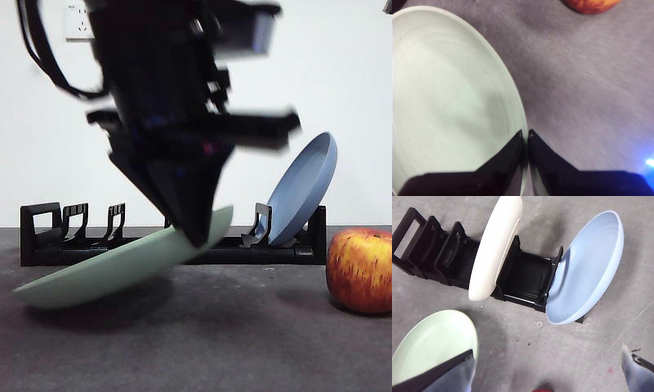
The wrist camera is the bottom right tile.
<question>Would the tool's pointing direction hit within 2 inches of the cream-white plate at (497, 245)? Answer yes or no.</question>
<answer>No.</answer>
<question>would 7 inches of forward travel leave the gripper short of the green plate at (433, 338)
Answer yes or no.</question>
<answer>Yes.</answer>
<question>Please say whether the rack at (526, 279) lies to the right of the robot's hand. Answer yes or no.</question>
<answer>No.</answer>
